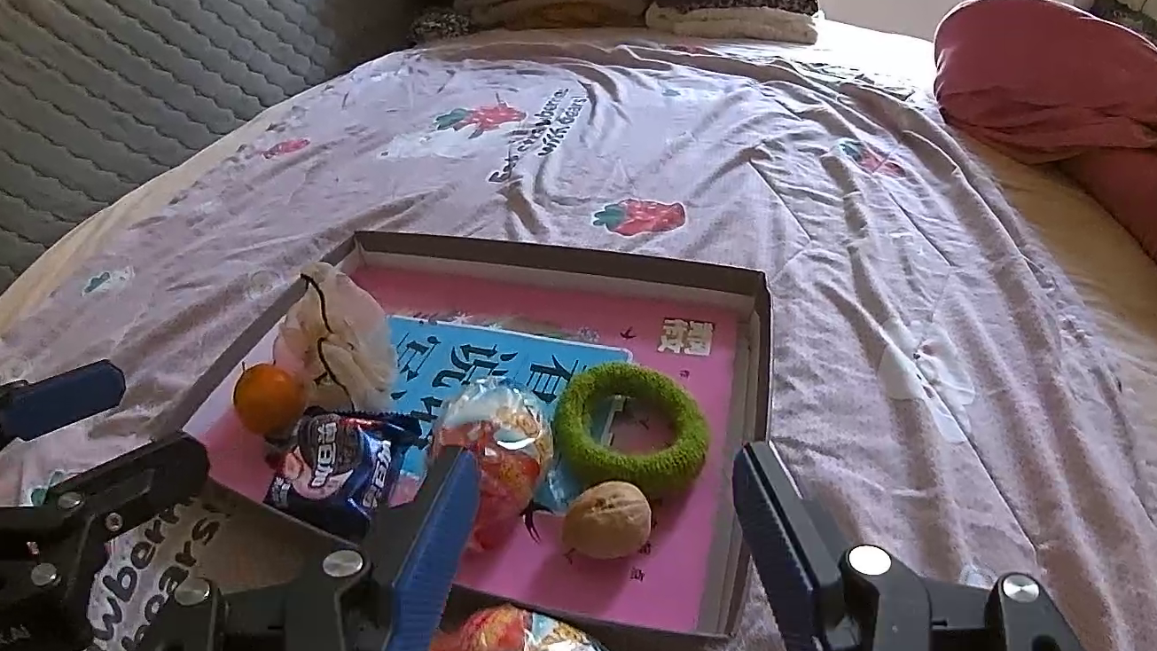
Can I get the width of the walnut @ x=607, y=521? Spell it out. Thirty-three millimetres.
How far off is the walnut @ x=607, y=521 from whoever took this picture? Spell it out. One hundred ninety-three millimetres.
Could you estimate how far the box @ x=401, y=268 is from the camera? Spell it out. Three hundred eighty-six millimetres.
